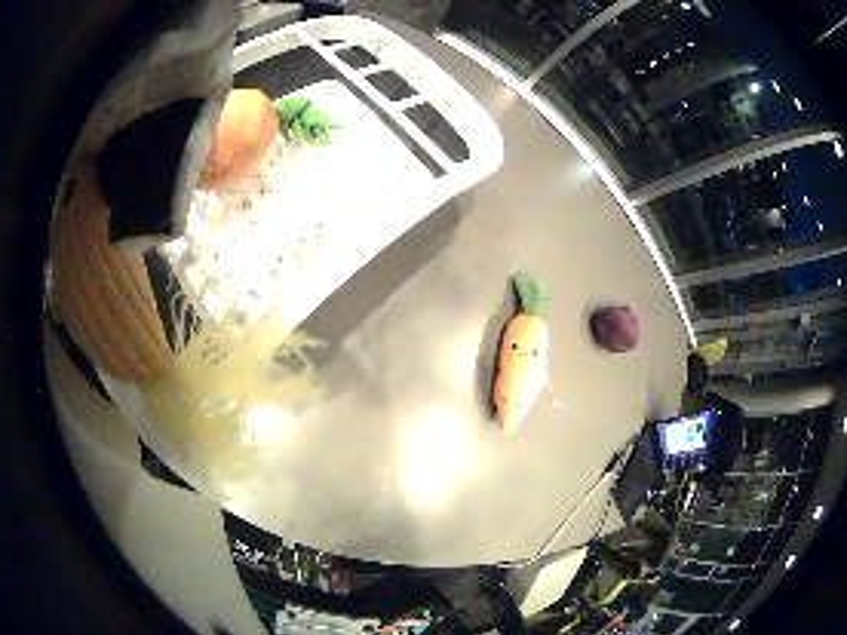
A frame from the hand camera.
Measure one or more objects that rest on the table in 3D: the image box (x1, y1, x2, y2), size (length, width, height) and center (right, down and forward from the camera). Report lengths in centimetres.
- orange carrot plush toy: [494, 273, 549, 433]; [22.6, 6.6, 5.9]; [12.8, 4.0, 28.9] cm

